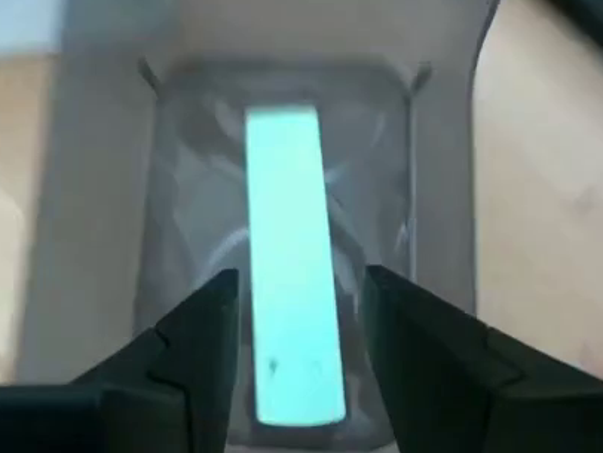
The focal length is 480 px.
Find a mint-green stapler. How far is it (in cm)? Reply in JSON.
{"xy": [293, 253], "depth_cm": 16.5}
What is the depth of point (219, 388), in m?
0.078
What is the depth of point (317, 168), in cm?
17.8
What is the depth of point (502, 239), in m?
0.211
